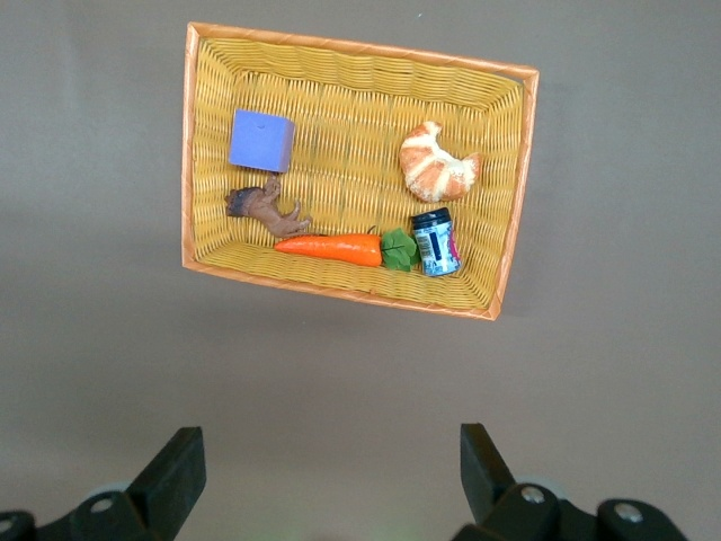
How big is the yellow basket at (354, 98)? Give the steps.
True size ≈ 39.2 cm
Opposite edges: (184, 147), (523, 195)
Size in the image = √((523 − 184)² + (195 − 147)²) = 342 px
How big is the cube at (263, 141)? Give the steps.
True size ≈ 6.8 cm
Opposite edges: (232, 136), (291, 146)
Size in the image = √((291 − 232)² + (146 − 136)²) = 60 px
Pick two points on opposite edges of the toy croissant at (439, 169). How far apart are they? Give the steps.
True size ≈ 9.6 cm
Opposite edges: (404, 142), (467, 191)
Size in the image = √((467 − 404)² + (191 − 142)²) = 80 px
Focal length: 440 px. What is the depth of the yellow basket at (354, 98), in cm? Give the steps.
Depth = focal length × true size / size in the image = 440 × 39.2 / 342 = 50.4 cm
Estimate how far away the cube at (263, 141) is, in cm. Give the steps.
Depth = focal length × true size / size in the image = 440 × 6.8 / 60 = 49.9 cm
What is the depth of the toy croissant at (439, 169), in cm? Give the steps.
Depth = focal length × true size / size in the image = 440 × 9.6 / 80 = 52.8 cm
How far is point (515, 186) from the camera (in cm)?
48.7
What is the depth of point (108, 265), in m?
0.613
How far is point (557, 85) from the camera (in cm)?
52.4
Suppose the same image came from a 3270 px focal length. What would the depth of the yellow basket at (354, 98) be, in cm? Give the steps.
Depth = focal length × true size / size in the image = 3270 × 39.2 / 342 = 374.8 cm
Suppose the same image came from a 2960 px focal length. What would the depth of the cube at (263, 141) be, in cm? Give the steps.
Depth = focal length × true size / size in the image = 2960 × 6.8 / 60 = 335.5 cm
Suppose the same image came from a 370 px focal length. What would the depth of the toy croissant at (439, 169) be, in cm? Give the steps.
Depth = focal length × true size / size in the image = 370 × 9.6 / 80 = 44.4 cm
